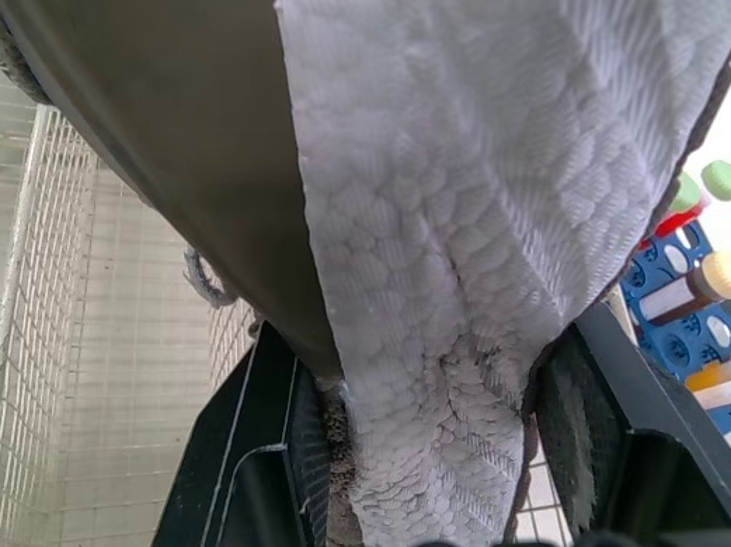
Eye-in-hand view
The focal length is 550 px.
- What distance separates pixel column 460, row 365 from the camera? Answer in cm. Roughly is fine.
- 8 centimetres.
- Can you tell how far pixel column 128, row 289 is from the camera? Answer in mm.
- 331 millimetres.
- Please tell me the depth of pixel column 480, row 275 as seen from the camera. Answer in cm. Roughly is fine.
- 6 centimetres.
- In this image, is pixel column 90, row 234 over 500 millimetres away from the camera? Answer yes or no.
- No.
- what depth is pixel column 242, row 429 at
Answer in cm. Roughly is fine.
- 6 centimetres.
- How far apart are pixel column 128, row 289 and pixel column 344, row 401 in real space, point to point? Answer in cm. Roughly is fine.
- 29 centimetres.
